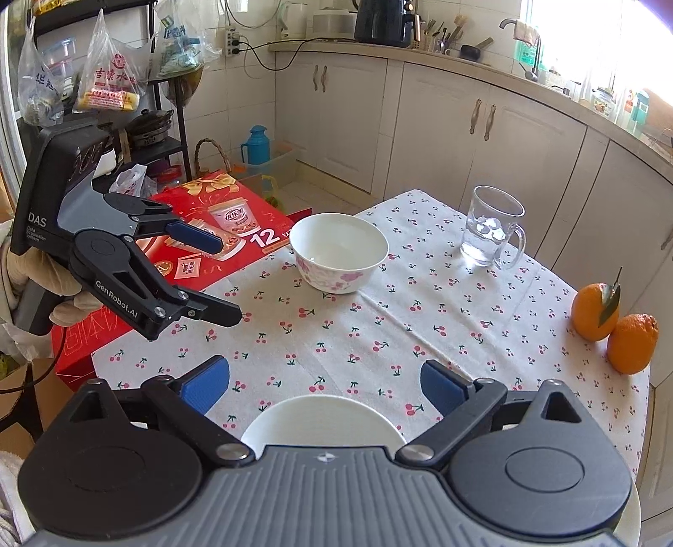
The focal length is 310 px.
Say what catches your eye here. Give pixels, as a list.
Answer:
- red box [198,253]

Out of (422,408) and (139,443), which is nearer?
(139,443)

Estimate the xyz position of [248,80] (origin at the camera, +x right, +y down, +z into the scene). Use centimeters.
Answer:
(-43.2, -114.9, 140.8)

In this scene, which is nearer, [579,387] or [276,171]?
[579,387]

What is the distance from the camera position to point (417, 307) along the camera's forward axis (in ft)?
1.155

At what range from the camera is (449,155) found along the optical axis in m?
1.081

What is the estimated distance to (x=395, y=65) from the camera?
1.013m

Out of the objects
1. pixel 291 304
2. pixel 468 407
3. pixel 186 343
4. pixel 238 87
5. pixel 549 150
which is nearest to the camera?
pixel 468 407

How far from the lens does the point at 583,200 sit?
75.6 cm

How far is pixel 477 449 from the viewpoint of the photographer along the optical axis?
0.052 m

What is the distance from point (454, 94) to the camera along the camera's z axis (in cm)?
92.3

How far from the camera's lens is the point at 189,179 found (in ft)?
4.033

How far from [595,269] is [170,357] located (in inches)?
49.14

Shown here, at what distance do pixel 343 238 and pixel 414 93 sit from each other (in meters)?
1.023

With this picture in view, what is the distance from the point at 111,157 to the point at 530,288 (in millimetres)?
1308

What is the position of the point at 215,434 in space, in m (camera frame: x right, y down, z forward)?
(-0.025, 0.032, 0.061)

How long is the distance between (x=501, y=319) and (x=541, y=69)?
1.386m

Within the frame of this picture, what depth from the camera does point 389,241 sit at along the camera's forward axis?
43.7 centimetres
